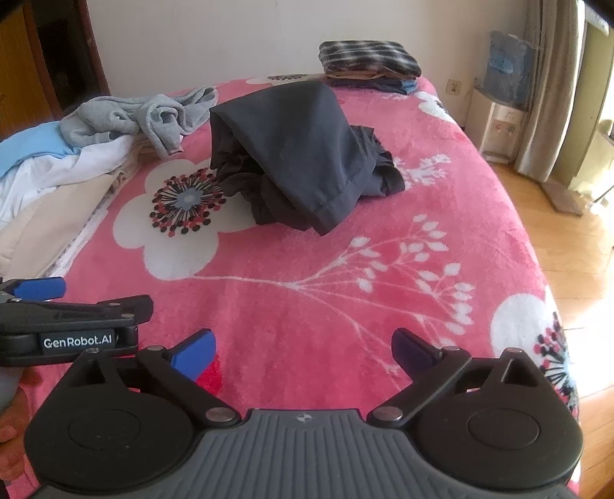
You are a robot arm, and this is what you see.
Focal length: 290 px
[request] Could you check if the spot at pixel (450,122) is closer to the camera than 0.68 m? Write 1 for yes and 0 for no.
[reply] 1
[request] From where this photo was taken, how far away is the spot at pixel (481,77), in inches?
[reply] 42.0 in.
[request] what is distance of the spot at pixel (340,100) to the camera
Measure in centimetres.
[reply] 54.3 cm.
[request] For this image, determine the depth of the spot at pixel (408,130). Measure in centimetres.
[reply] 43.8 cm.
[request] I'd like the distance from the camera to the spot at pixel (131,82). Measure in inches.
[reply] 50.5 in.
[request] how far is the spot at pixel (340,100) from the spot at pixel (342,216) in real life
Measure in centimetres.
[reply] 42.5 cm.
